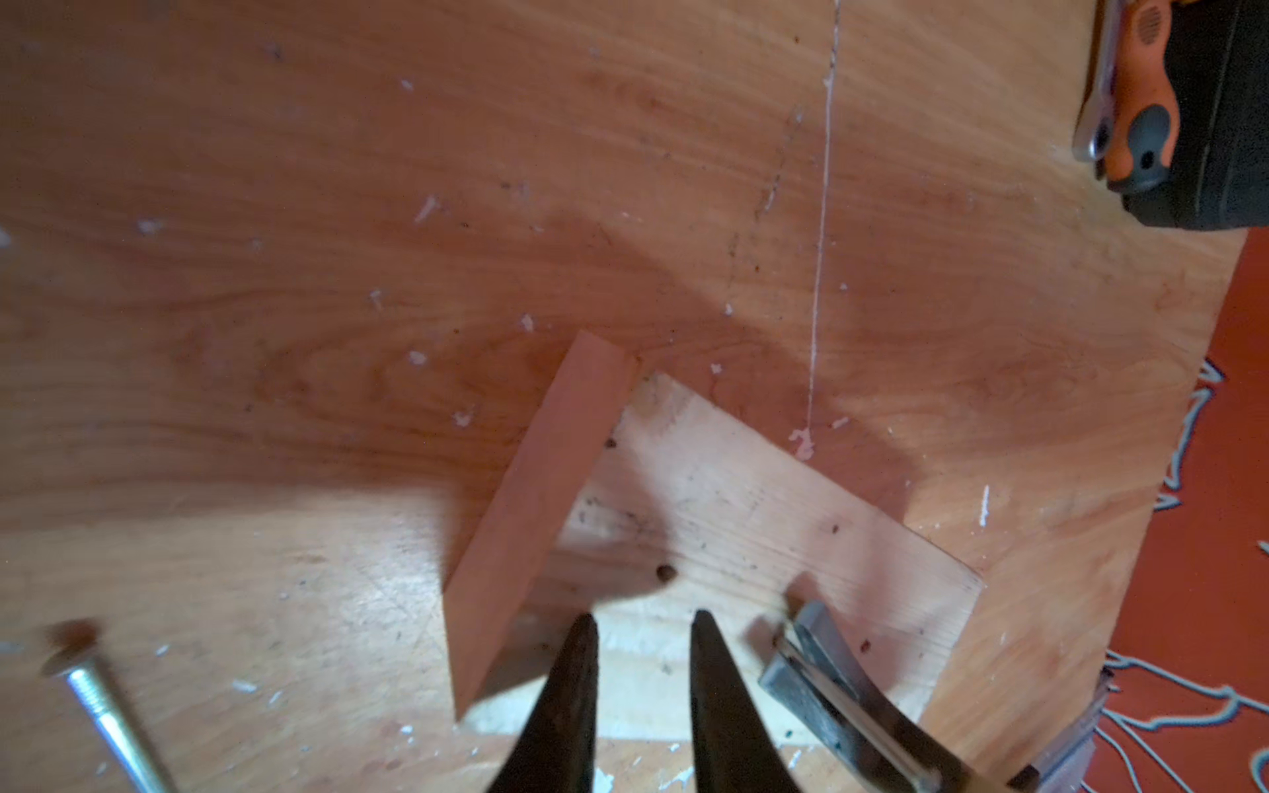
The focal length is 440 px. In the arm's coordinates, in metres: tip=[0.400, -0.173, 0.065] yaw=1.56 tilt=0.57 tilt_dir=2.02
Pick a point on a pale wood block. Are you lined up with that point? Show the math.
Pale wood block: at (722, 480)
Going straight down, the gripper lands at: (626, 612)
Gap right in the picture ≈ 0.026 m
Gap up in the picture ≈ 0.025 m
Picture right, in the arm's axes = (cos(yaw), sin(yaw)) = (cos(1.56), sin(1.56)) = (0.011, 1.000)
Picture up, in the arm's axes = (-sin(yaw), cos(yaw)) = (-1.000, 0.011)
Move = gap right · picture right + gap up · picture up = 0.026 · (0.011, 1.000) + 0.025 · (-1.000, 0.011) = (-0.025, 0.026) m
Goal = tip + move = (0.400, -0.173) + (-0.025, 0.026) = (0.375, -0.147) m
Length of the move = √((-0.025)² + 0.026²) = 0.036 m
Lined up (within 0.02 m)? 0.036 ≥ 0.02, so no
